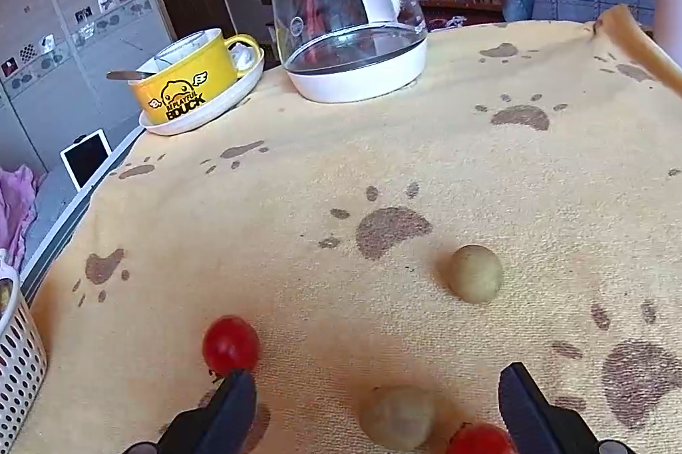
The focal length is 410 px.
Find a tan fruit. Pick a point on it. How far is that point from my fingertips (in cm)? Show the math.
Where the fingertips would meet: at (380, 375), depth ≈ 12.9 cm
Tan fruit: at (398, 417), depth ≈ 14.0 cm
Forward = object depth - fingertip depth = 14.0 - 12.9 = 1.1 cm
Right of the fingertips ≈ 0.7 cm
Down from the fingertips ≈ 1.9 cm
Distance = sqrt(forward^2 + right^2 + down^2) = sqrt(1.1^2 + 0.7^2 + 1.9^2) = 2.3 cm
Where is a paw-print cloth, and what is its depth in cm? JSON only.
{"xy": [514, 157], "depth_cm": 25.9}
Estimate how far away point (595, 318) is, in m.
0.170
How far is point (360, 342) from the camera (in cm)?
19.1
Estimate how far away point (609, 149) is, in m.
0.247
